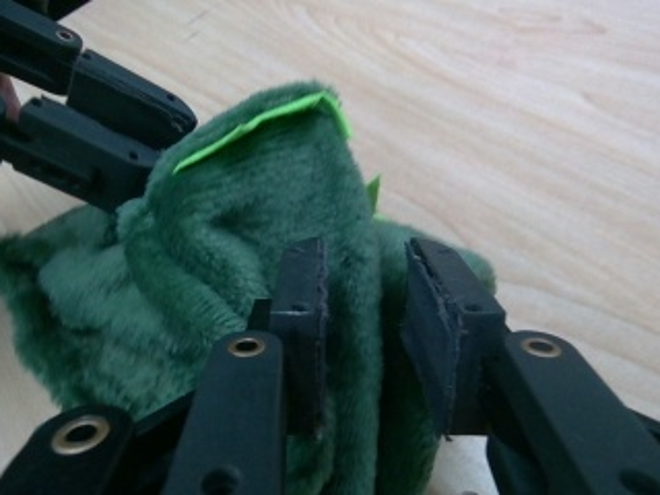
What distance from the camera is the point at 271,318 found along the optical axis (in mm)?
73

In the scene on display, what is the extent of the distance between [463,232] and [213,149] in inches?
4.33

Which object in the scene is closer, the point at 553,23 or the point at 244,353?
the point at 244,353

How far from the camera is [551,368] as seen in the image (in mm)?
62

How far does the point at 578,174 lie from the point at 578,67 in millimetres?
73

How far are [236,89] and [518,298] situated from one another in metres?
0.21

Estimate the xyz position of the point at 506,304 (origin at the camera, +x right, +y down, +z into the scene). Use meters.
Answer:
(0.064, 0.021, 0.162)

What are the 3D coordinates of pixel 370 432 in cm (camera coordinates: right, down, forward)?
(0.8, 3.7, 9.0)

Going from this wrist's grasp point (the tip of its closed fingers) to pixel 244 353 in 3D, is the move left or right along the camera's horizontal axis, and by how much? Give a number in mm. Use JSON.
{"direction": "left", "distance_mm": 21}

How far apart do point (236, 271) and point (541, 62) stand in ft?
0.68

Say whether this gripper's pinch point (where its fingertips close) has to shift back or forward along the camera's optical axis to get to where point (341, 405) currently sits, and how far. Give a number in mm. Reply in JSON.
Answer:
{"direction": "back", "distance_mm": 22}

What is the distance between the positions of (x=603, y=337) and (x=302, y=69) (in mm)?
219

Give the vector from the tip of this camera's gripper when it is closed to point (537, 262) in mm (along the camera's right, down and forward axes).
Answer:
(70, -1, 56)

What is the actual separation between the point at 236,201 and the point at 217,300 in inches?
0.99

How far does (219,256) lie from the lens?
0.352 ft

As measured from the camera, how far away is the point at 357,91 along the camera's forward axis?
9.92 inches

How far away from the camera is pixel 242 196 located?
113 mm

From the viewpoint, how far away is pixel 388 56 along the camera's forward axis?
0.866 ft

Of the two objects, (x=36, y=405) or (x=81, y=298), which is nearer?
(x=81, y=298)

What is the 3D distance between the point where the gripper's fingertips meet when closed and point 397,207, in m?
0.09

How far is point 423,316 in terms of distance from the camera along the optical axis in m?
0.09

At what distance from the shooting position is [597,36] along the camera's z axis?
23.3 centimetres

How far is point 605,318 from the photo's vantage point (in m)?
0.15

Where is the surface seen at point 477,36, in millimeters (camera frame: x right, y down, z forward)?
(85, -121, 256)

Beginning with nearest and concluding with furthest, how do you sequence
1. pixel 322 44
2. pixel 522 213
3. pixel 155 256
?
pixel 155 256 < pixel 522 213 < pixel 322 44

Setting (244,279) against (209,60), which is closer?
(244,279)

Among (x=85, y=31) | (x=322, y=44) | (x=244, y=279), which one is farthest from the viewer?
(x=85, y=31)
